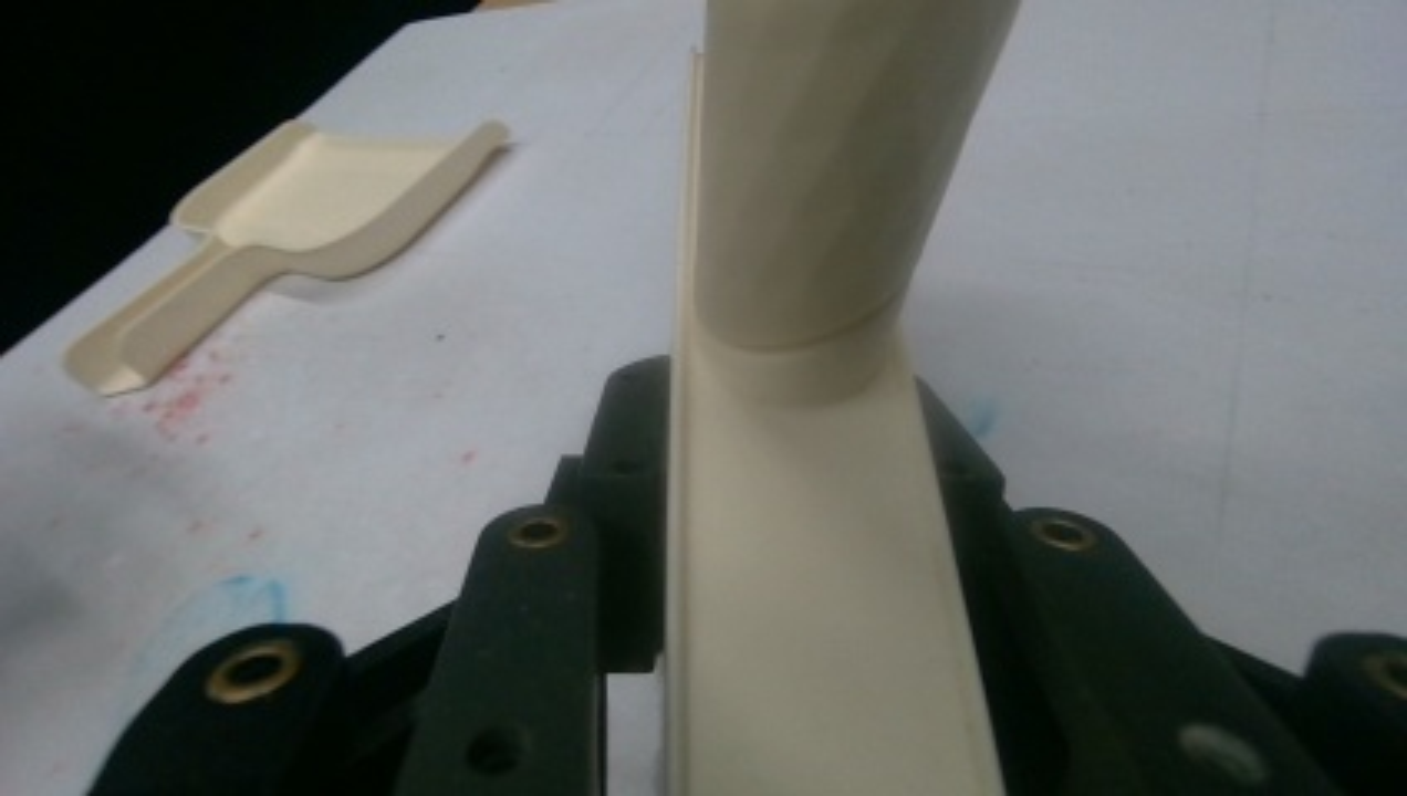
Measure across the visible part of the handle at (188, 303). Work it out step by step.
Real size ≈ 8.7 cm
Opposite edges: (87, 383), (259, 249)
Apparent size = √((259 − 87)² + (383 − 249)²) = 218 px
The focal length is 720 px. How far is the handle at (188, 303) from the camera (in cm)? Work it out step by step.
Depth = focal length × real size ÷ apparent size = 720 × 8.7 ÷ 218 = 28.7 cm
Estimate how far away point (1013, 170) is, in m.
0.21
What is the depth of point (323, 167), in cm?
38.9
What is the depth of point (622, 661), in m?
0.07
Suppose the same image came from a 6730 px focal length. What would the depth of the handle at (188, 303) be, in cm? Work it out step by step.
Depth = focal length × real size ÷ apparent size = 6730 × 8.7 ÷ 218 = 268.6 cm
